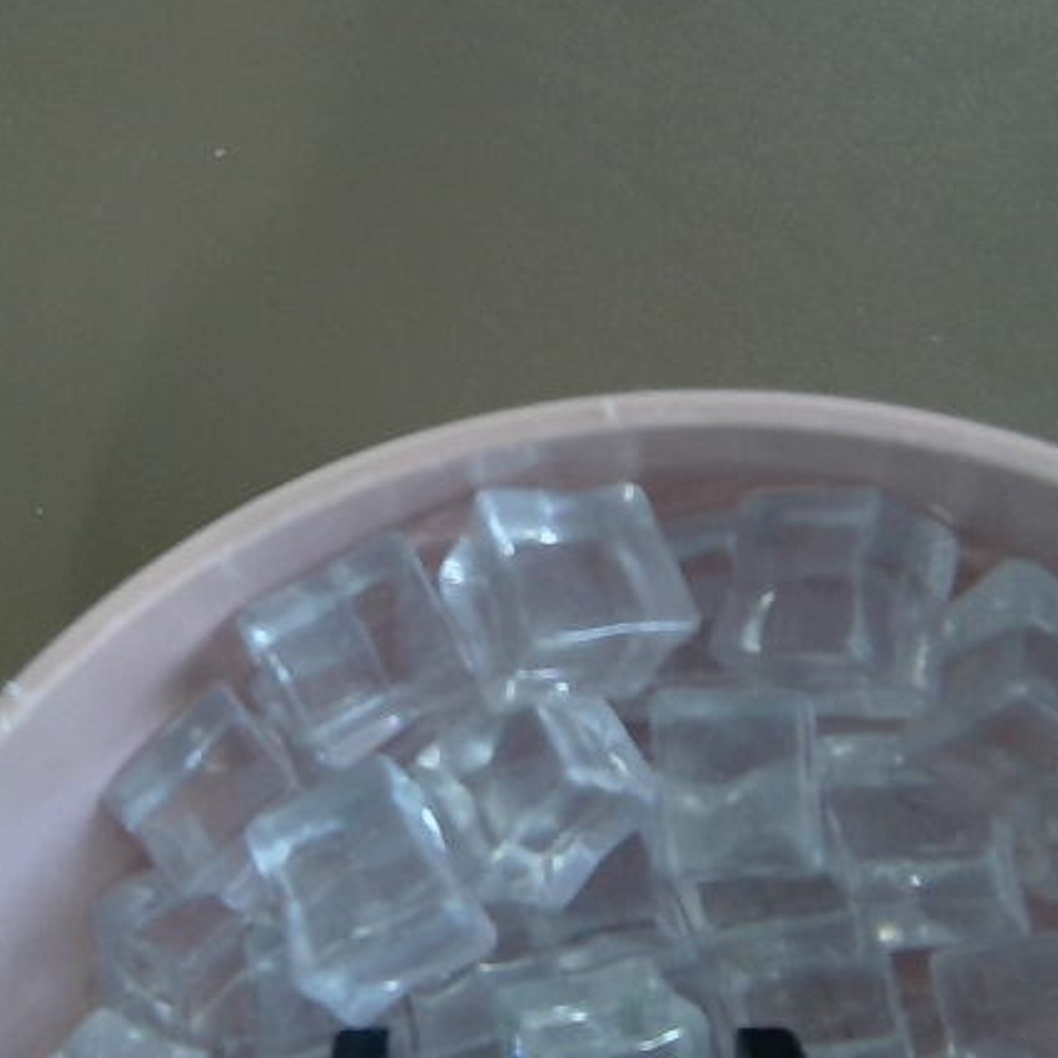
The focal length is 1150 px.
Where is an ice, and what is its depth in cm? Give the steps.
Location: (567, 592)
Endpoints: (443, 597), (686, 588)
Span in pixels = sqrt((686 - 443)^2 + (597 - 588)^2) = 243 px
Real span: about 3.0 cm
Depth = focal length * real span / span in pixels = 1150 * 3.0 / 243 = 14.2 cm
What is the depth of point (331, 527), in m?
0.131
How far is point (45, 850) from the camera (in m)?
0.150
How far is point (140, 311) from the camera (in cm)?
22.3
